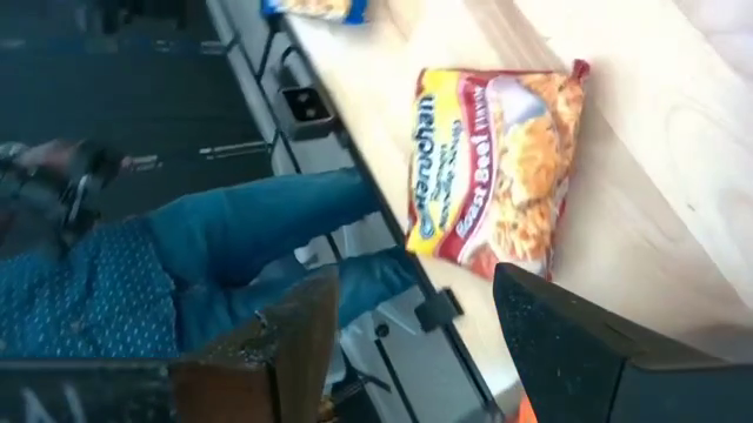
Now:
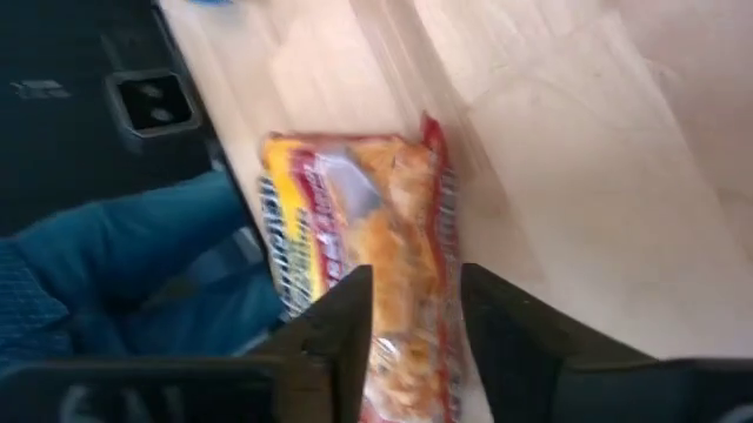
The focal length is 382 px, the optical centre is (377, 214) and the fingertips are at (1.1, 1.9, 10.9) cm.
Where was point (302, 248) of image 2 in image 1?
[452, 149]
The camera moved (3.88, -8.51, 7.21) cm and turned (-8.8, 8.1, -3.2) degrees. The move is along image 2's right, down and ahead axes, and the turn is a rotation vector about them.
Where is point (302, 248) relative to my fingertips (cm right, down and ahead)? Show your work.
Match in image 1: (452, 149)
Lens distortion: small
Corrected for the turn = (452, 149) rotated by (8.8, -8.1, 3.2) degrees = (404, 91)
Shift in y = 91 - 248 = -157 px
Pixels from centre = 91 - 214 = -123 px
Depth = (focal length × move down - pixels from centre × move ahead) / shift = (382 × (-8.51) - (-123) × 7.21) / (-157) = (-3250.82 - (-886.83)) / (-157) = -2363.99 / (-157) = 15.1 cm
Right of the camera = (x - centre x) × depth / focal length = (302 - 377) × 15.1 / 382 = -3.0 cm
Down from the camera = (y - centre y) × depth / focal length = (248 - 214) × 15.1 / 382 = 1.3 cm
From the fingertips = (right, down, depth) - fingertips = (-3.0, 1.3, 15.1) - (1.1, 1.9, 10.9) = (-4.1, -0.6, 4.2) cm
Between the fingers? no
